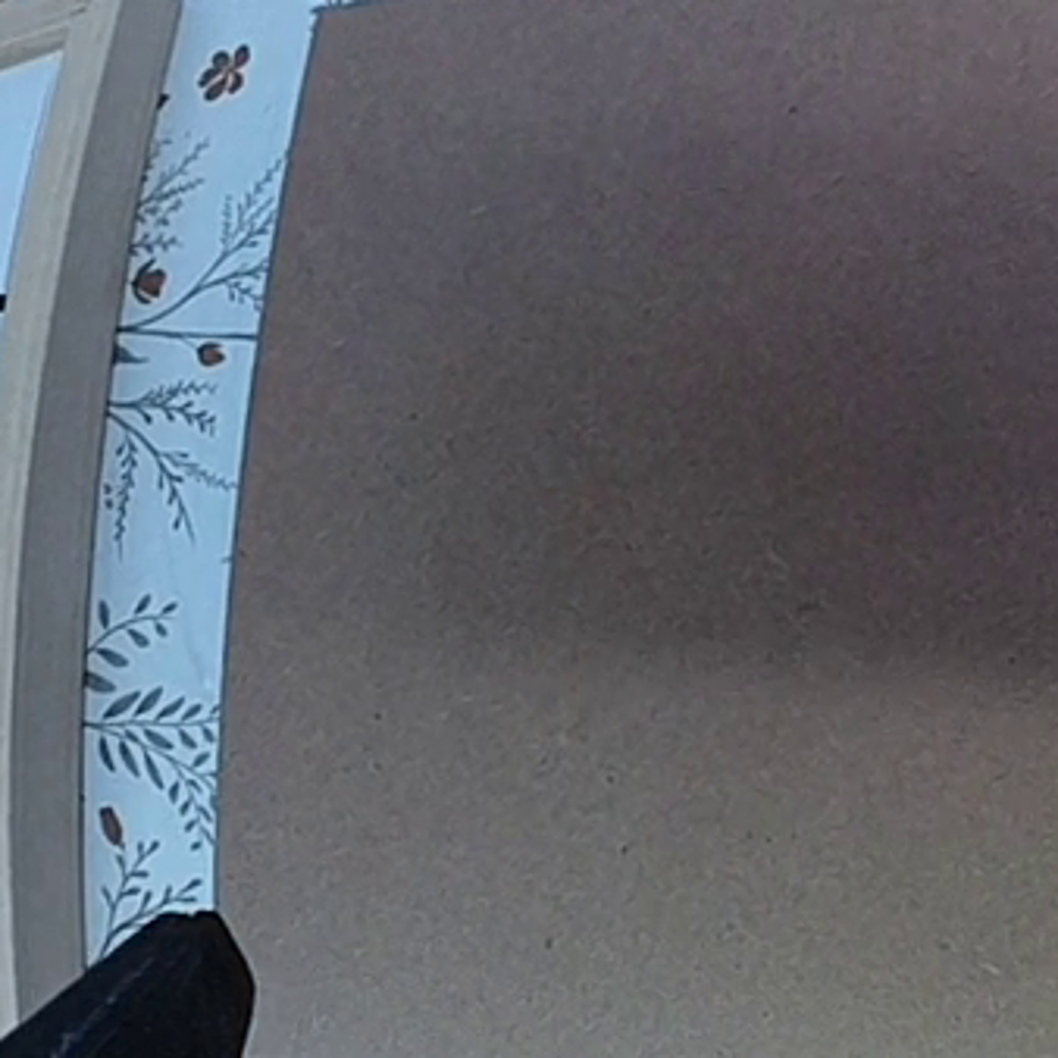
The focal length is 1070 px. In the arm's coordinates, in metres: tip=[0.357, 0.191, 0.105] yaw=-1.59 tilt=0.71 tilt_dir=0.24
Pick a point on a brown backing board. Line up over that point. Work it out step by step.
Brown backing board: pixel (928, 446)
Spot straight below the gripper: (773, 841)
Gap right in the image: about 0.032 m
Gap up in the image: about 0.073 m
Image right, in the arm's axes = (cos(yaw), sin(yaw)) = (cos(-1.59), sin(-1.59)) = (-0.019, -1.000)
Image up, in the arm's axes = (-sin(yaw), cos(yaw)) = (1.000, -0.019)
Move = gap right * image right + gap up * image up = 0.032 * (-0.019, -1.000) + 0.073 * (1.000, -0.019) = (0.072, -0.033) m
New position = tip + move = (0.357, 0.191) + (0.072, -0.033) = (0.429, 0.158) m
Distance to move = sqrt(0.072^2 + (-0.033)^2) = 0.079 m
Lined up before the move (within 0.02 m)? 0.079 >= 0.02, so no
